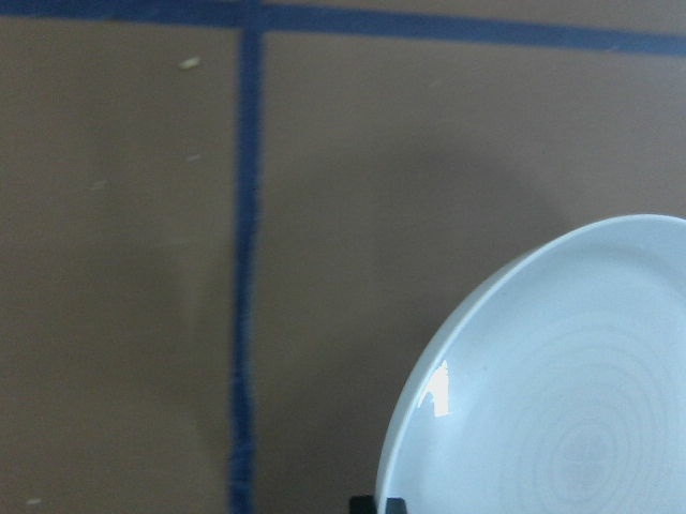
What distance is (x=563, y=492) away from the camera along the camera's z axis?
7.45 inches

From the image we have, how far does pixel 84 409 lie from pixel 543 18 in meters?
0.251

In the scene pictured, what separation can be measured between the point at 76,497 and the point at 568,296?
7.61 inches

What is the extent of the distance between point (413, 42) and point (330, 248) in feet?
0.305

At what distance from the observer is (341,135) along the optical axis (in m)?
0.203

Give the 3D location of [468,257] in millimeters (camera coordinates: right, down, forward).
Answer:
(56, -1, 225)

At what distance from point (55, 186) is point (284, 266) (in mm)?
86

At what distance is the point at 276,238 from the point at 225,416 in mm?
73

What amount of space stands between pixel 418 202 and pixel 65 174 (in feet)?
0.447

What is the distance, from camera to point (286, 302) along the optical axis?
20.2 cm

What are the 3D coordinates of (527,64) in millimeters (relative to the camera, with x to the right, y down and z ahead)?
(83, -88, 224)

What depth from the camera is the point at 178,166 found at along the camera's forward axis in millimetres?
185

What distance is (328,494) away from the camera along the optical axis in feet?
0.703

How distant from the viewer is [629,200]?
0.248 m

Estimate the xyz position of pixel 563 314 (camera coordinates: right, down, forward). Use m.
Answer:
(0.078, 0.019, 0.177)

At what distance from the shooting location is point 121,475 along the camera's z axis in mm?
188

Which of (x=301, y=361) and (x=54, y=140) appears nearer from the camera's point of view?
(x=54, y=140)

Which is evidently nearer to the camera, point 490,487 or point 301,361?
point 490,487

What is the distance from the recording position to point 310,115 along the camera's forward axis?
0.198 m

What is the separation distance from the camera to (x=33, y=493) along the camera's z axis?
0.180 meters
